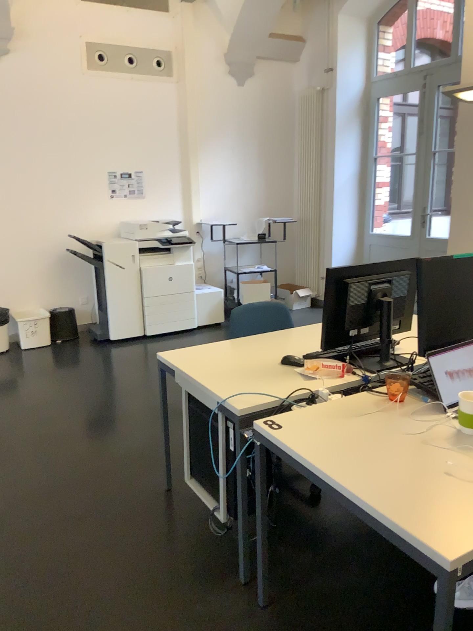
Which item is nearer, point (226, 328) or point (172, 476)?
point (172, 476)

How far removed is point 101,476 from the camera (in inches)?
111

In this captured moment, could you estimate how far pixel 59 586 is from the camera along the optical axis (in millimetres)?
2045

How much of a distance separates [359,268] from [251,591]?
1.35 meters

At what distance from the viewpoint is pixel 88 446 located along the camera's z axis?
315cm

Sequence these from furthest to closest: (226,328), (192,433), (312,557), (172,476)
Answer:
(226,328) > (172,476) > (192,433) > (312,557)

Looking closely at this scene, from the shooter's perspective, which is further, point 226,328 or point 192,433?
point 226,328

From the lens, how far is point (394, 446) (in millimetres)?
1585

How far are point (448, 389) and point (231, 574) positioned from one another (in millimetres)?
1116

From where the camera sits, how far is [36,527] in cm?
239

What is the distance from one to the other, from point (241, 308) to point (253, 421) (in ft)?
4.07

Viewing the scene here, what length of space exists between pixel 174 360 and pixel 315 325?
3.17 feet

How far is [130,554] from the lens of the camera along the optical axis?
87.0 inches

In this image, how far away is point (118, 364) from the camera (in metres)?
4.64

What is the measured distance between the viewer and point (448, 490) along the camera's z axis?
1353 millimetres

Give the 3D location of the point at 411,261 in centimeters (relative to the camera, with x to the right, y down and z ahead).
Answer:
(69, -18, 205)

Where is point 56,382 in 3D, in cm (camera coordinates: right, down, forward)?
(-144, 59, 422)

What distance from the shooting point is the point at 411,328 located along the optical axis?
2.13 metres

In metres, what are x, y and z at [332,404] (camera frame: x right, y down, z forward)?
(0.36, 0.35, 1.92)

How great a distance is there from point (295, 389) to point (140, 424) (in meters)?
1.69

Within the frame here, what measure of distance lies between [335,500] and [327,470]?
1.09 meters

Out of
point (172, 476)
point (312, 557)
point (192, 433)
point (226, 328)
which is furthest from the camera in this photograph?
point (226, 328)
